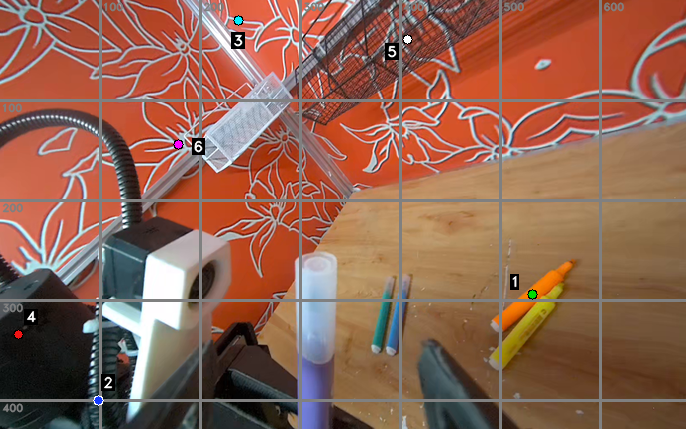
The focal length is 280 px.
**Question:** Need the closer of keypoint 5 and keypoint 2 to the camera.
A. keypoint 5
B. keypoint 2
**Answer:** B

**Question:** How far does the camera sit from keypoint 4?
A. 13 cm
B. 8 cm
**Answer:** A

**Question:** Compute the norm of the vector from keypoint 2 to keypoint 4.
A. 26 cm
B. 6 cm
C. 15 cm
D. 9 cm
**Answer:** B

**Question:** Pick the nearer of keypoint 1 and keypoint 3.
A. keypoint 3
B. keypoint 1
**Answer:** B

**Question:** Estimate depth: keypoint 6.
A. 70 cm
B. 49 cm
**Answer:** A

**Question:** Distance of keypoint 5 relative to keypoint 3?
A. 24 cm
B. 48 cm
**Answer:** B

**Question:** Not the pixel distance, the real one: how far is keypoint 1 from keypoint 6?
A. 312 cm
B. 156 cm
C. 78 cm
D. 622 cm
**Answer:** C

